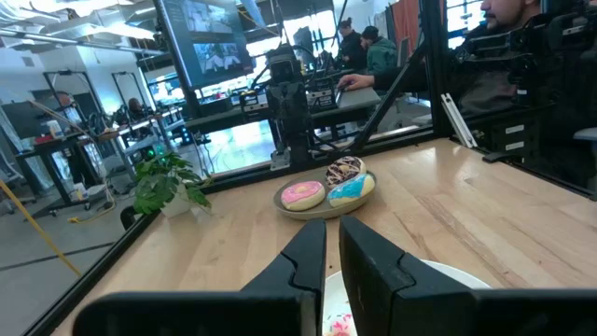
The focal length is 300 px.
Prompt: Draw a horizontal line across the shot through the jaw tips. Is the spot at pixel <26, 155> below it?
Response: no

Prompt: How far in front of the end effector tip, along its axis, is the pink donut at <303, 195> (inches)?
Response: 15.1 in

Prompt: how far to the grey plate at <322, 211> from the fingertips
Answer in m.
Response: 0.379 m

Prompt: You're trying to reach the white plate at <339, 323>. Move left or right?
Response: right

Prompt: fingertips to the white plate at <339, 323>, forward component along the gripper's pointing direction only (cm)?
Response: 12.9 cm

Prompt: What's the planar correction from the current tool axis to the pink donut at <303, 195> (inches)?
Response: left 0.3 in, then down 6.4 in

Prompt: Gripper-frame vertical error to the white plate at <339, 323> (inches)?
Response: down 7.2 in

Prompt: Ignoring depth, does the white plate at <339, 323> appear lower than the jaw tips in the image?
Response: yes

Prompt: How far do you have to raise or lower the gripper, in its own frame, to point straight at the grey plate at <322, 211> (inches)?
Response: down 6.7 in

